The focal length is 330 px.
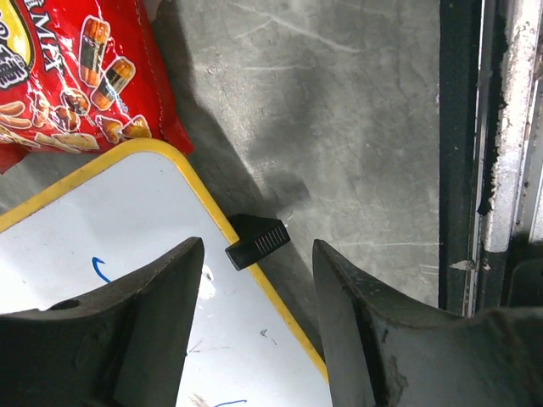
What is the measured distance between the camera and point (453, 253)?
183 mm

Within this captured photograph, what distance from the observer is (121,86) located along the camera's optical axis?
0.137 m

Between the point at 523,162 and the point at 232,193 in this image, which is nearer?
the point at 523,162

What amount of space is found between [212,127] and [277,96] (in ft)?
0.123

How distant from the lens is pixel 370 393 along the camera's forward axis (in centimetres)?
7.1

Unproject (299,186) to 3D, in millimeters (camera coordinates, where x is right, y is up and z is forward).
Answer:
(15, 10, 175)

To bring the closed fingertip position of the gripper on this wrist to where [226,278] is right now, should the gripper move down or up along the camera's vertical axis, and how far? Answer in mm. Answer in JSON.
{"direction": "down", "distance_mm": 20}

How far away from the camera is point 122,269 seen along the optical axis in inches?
6.27

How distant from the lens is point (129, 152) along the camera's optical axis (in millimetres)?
145

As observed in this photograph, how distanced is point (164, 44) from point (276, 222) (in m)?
0.096

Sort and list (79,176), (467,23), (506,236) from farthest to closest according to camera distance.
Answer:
(506,236)
(79,176)
(467,23)

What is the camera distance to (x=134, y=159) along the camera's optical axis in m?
0.146

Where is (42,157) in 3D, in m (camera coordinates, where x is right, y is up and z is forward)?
(-0.140, 0.030, 0.201)

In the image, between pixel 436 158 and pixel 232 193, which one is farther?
pixel 232 193

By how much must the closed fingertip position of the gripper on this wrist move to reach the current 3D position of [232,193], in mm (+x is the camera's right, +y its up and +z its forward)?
(-22, 25, 37)

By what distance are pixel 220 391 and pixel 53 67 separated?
19.1cm

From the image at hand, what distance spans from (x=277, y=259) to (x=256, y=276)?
0.030 meters

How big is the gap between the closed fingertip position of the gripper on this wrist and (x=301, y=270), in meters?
0.066

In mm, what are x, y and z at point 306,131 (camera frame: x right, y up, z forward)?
(17, 35, 157)

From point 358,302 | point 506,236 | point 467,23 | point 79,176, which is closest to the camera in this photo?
point 358,302

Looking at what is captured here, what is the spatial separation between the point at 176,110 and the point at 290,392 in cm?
18.7

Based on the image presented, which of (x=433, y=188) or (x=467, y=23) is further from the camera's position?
(x=433, y=188)

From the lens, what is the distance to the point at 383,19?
0.409 ft

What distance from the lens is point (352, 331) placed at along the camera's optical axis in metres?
0.079

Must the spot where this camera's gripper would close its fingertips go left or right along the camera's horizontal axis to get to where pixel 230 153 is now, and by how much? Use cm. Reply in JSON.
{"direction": "left", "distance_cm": 2.2}

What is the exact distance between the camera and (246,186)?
0.182m

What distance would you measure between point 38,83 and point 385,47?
0.472 feet
